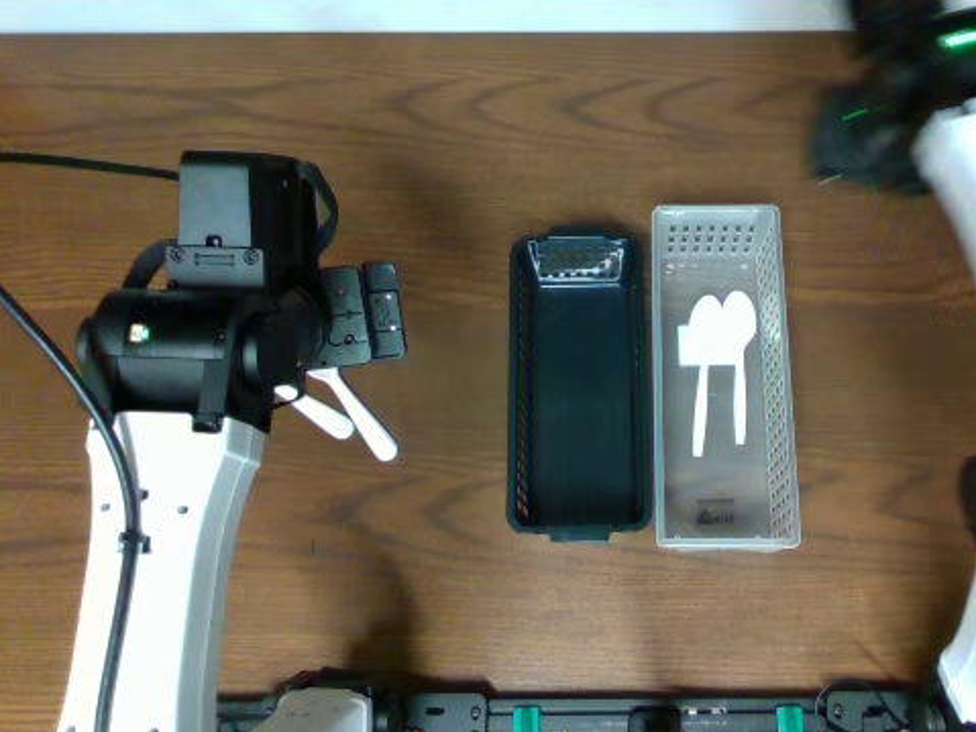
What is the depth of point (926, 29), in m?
0.514
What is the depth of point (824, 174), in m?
0.716
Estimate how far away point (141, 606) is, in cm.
39.3
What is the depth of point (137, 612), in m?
0.393
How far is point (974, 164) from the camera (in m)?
0.503
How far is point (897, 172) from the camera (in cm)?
67.9
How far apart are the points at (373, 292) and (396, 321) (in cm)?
2.5
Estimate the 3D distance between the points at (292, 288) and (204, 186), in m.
0.096
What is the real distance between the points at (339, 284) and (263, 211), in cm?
11.7
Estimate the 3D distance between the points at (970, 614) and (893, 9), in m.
0.400
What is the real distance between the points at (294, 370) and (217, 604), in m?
0.121
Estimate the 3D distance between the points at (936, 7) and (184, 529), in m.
0.506
